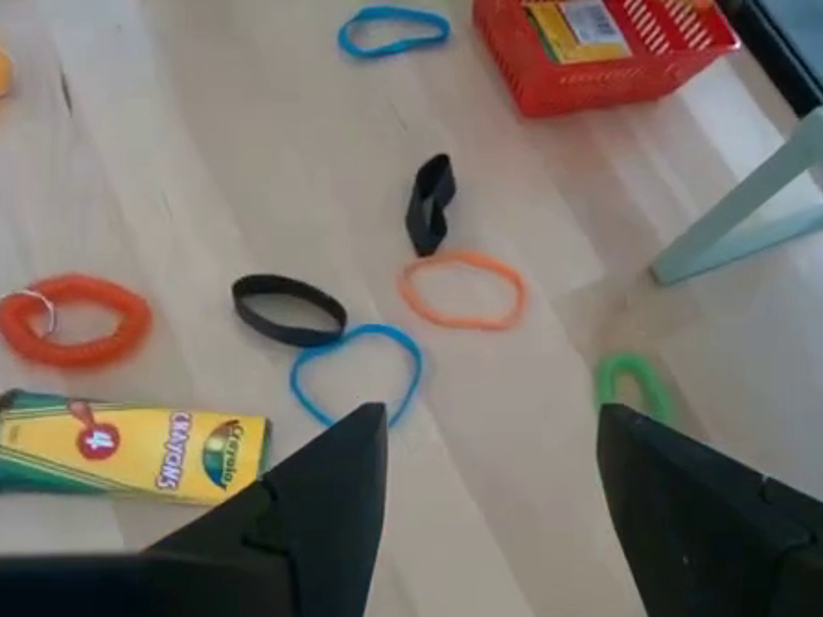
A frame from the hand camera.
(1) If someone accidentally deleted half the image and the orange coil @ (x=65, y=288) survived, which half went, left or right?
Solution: Right
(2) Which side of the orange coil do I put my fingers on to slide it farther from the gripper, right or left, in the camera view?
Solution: Right
